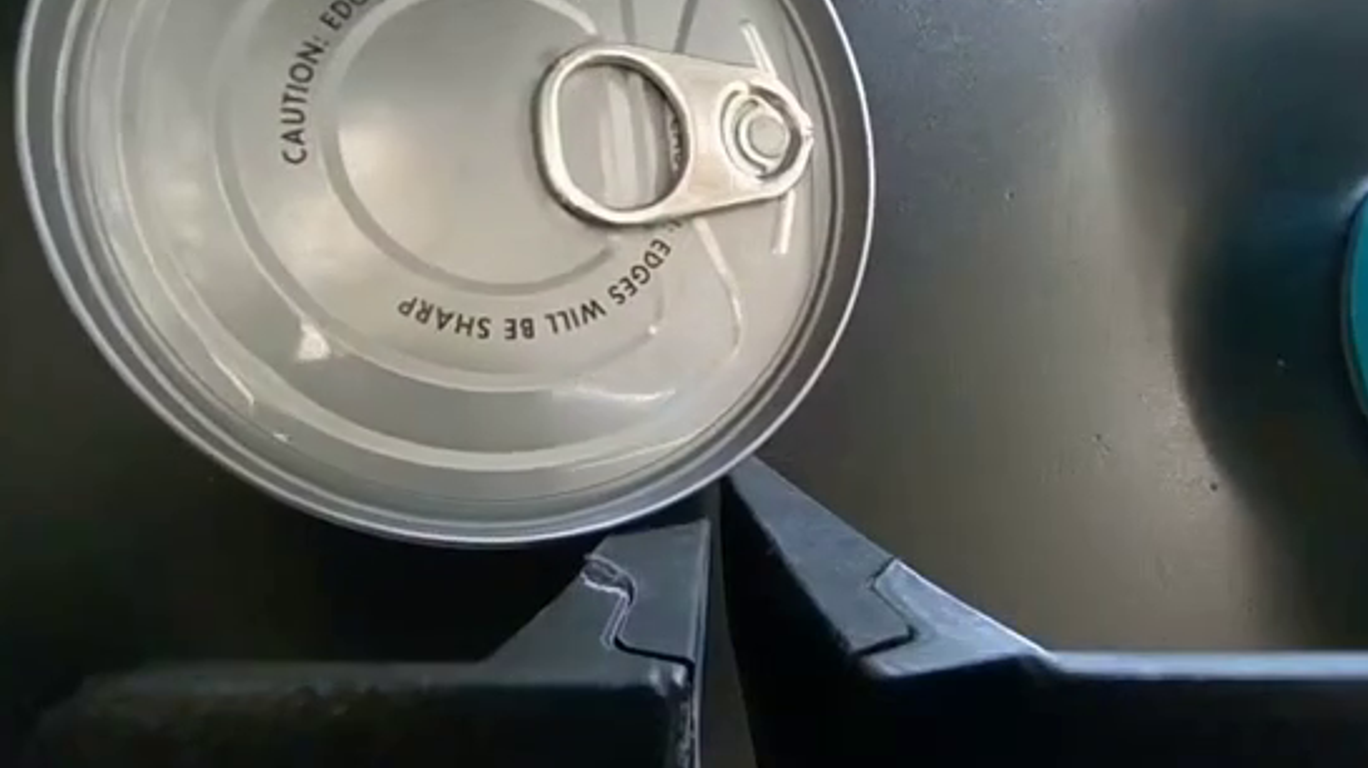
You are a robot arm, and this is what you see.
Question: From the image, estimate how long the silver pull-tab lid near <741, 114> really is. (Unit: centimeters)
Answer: It's 3.0 centimeters long.

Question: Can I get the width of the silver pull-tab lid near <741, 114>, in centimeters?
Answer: roughly 1.8 centimeters

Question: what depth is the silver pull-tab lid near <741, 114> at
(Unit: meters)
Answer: The depth is 0.086 meters.

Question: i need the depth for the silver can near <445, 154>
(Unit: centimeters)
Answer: Roughly 7.8 centimeters.

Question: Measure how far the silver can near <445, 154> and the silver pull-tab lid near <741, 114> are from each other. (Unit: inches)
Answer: Close to 1.2 inches.

